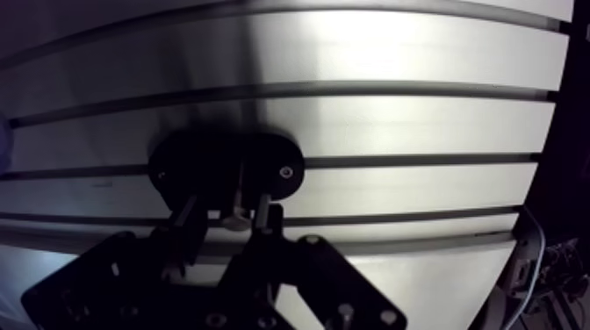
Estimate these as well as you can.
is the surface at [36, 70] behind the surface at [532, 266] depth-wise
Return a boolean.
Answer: False
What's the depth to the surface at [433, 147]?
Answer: Approx. 0.205 m
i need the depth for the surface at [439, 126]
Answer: Approx. 0.197 m
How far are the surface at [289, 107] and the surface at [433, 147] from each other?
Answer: Approx. 0.096 m
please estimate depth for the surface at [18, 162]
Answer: Approx. 0.223 m
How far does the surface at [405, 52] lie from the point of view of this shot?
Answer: Approx. 0.172 m
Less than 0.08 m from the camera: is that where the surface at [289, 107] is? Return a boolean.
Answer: False
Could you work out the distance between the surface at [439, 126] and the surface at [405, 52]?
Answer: Approx. 0.055 m
